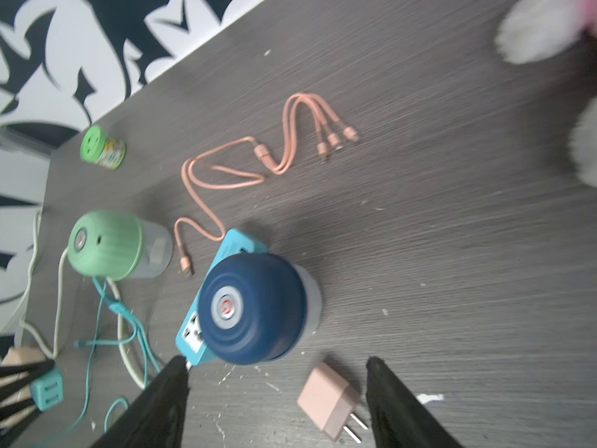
Prompt: Which would the camera see as farther away: the blue grinder at (252, 308) or the pink charger plug at (329, 403)?
Response: the pink charger plug

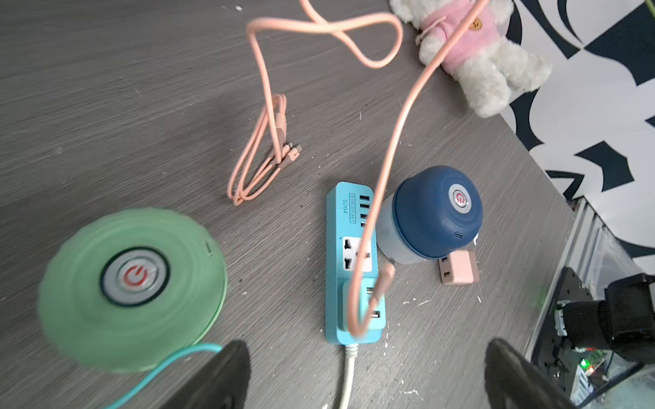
Prompt: Which would the camera see as farther away: the spot at pixel (611, 185) or the mint green grinder at (132, 290)?
Response: the spot at pixel (611, 185)

